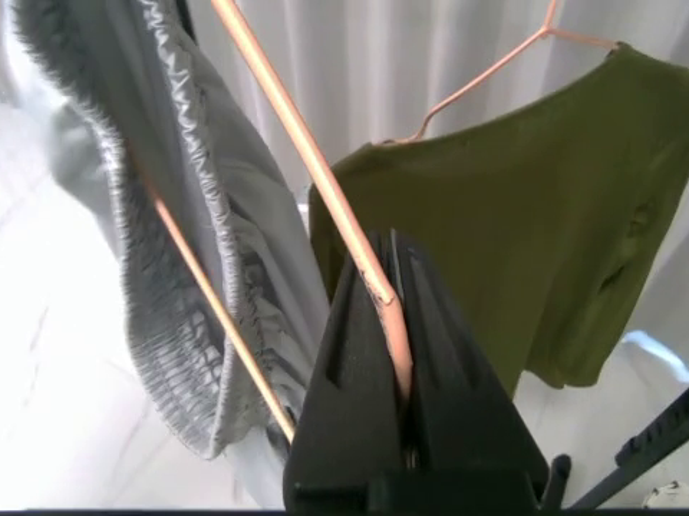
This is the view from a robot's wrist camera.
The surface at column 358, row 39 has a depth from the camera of 117.3 centimetres.
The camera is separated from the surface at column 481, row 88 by 106.1 centimetres.
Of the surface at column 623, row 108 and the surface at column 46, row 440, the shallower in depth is the surface at column 623, row 108.
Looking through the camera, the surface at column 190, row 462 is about 114.7 centimetres away.
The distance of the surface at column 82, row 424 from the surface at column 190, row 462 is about 32.4 centimetres.
